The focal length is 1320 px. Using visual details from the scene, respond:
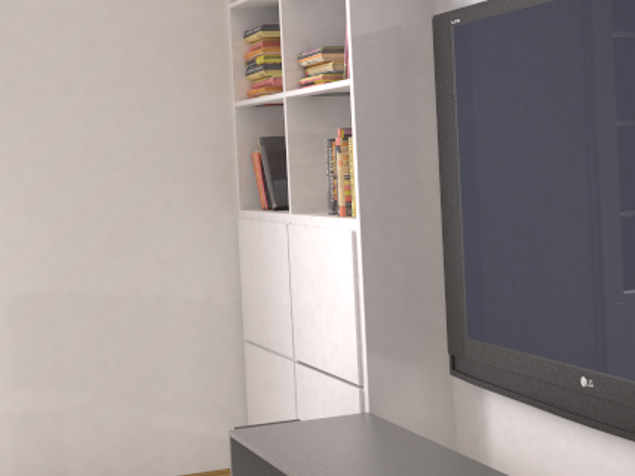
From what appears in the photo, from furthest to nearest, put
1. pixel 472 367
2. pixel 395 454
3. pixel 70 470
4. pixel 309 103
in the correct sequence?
pixel 70 470 > pixel 309 103 > pixel 472 367 > pixel 395 454

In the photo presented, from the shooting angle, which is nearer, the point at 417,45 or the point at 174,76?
the point at 417,45

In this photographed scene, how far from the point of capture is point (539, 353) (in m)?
3.37

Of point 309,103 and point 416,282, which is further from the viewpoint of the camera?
point 309,103

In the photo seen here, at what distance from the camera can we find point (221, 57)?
520 centimetres

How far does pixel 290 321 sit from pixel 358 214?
0.80 metres

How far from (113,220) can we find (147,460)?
94 centimetres

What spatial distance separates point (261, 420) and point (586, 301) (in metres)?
2.21

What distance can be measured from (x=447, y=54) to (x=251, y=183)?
1.64 meters

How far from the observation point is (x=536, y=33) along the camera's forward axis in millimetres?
3256

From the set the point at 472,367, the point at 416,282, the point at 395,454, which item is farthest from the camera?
the point at 416,282

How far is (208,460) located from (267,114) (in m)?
1.38

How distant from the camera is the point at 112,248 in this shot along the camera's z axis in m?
5.09

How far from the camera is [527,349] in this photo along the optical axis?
11.2 feet

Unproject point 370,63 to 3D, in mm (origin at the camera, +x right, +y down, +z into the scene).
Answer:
(159, -529, 3956)

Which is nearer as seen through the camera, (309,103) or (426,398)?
(426,398)

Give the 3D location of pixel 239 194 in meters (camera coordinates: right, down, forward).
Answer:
(-0.31, -0.17, 5.23)

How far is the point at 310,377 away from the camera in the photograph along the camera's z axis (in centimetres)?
448

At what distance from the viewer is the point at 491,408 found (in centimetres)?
384

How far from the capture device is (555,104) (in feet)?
10.5

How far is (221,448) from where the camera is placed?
5.27 metres

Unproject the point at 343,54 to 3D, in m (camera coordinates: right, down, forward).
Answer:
(0.09, -0.61, 4.38)

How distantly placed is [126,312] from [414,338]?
149 centimetres
